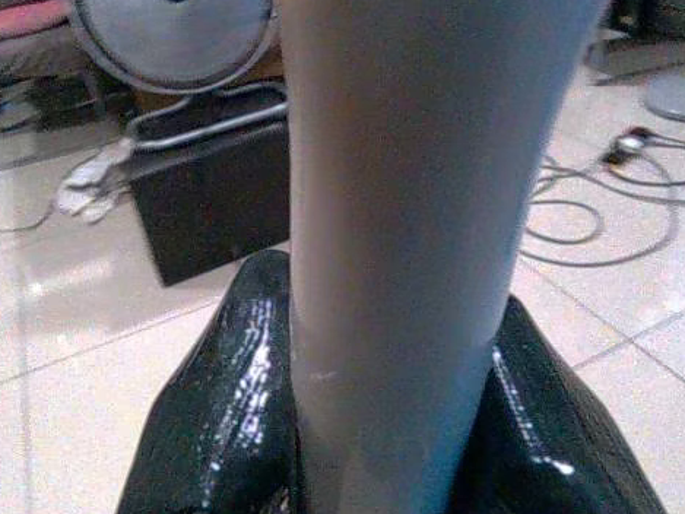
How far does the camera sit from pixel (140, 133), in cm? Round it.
approximately 122 centimetres
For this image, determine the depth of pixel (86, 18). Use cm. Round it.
approximately 109 centimetres
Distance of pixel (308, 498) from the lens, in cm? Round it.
approximately 7 centimetres
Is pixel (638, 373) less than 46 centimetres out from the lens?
no
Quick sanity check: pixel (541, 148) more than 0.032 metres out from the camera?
yes
